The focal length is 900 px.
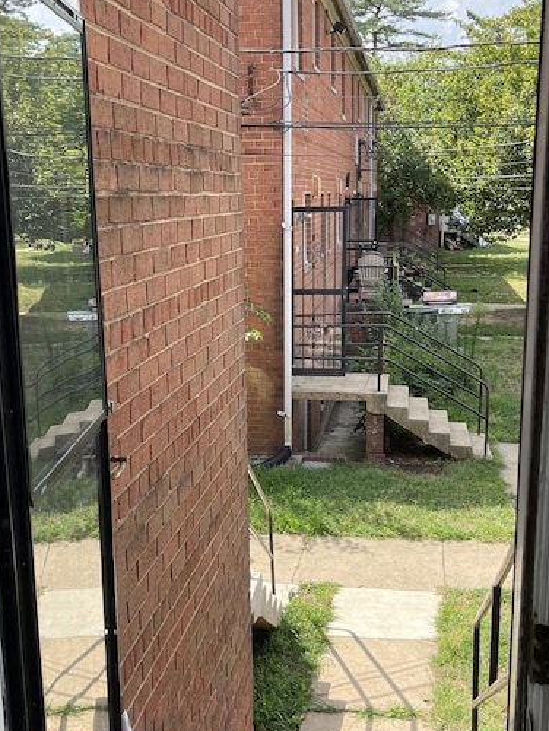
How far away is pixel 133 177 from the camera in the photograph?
267 cm

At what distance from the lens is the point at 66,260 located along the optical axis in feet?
6.68

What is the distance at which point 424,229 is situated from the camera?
93.1 ft

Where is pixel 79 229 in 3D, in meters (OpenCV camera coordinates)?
(-0.46, -0.32, 2.13)

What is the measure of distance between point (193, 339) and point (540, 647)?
7.11 ft

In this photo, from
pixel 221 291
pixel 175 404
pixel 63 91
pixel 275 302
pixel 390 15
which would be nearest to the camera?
pixel 63 91

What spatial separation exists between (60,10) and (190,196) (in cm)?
132

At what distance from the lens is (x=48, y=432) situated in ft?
6.27

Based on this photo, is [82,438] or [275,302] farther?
[275,302]

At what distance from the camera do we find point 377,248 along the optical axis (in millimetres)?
17569

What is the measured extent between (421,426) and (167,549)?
7893mm

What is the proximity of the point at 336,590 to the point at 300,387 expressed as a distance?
3220 millimetres

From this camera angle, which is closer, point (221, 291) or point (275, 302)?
point (221, 291)

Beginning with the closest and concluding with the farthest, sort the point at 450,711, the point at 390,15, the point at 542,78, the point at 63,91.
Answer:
the point at 542,78 < the point at 63,91 < the point at 450,711 < the point at 390,15

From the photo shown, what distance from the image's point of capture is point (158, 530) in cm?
297

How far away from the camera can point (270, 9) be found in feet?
30.3

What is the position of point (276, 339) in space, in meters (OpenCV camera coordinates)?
(0.02, -0.27, 9.66)

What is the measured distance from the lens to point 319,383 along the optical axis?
10250 millimetres

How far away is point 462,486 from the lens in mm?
9930

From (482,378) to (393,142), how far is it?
570 inches

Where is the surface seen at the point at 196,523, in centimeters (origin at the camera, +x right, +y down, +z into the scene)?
(-30, 61, 346)

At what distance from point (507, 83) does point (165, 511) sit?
20496 millimetres

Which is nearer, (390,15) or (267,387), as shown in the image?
(267,387)
